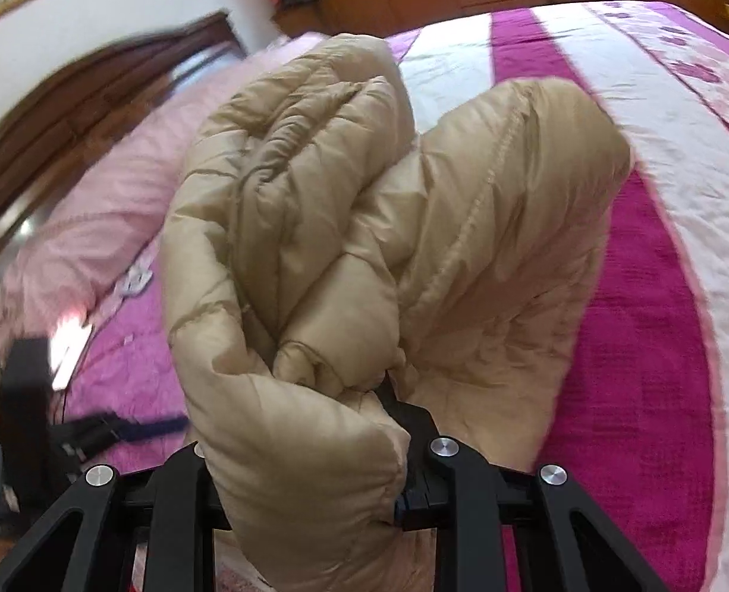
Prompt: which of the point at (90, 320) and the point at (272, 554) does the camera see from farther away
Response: The point at (90, 320)

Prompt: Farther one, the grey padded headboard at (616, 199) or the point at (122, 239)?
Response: Not visible

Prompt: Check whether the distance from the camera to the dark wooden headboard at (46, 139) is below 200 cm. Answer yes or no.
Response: Yes

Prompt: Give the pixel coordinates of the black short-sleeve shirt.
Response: Not found

